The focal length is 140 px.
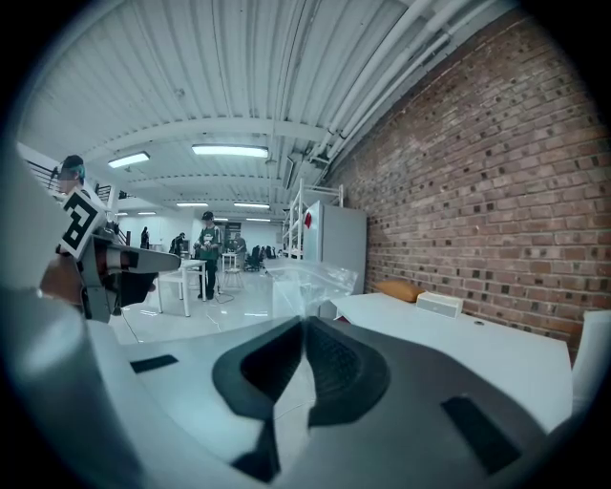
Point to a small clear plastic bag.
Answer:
(310, 285)

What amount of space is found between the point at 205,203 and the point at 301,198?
4.052 metres

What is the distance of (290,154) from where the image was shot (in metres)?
2.304

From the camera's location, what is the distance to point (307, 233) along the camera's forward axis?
1.530 metres

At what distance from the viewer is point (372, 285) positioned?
1.359m

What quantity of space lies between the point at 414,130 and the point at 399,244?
0.968 metres

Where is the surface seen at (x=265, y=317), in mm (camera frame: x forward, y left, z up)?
(2014, 675, -1113)

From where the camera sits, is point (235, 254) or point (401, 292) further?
point (235, 254)

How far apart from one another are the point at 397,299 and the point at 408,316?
29.2cm

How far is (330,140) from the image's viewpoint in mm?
1831

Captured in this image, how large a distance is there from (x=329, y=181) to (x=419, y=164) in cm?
185.9

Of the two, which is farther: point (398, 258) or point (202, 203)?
point (202, 203)

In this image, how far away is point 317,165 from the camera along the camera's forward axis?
235.0 centimetres

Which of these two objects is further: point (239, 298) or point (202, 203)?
point (202, 203)

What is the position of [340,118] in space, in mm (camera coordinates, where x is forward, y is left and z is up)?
(1253, -332, 1380)

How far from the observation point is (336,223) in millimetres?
1309

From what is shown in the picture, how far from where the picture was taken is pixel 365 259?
1409 mm

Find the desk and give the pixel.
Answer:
(450,347)

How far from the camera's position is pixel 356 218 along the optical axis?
138.0 centimetres
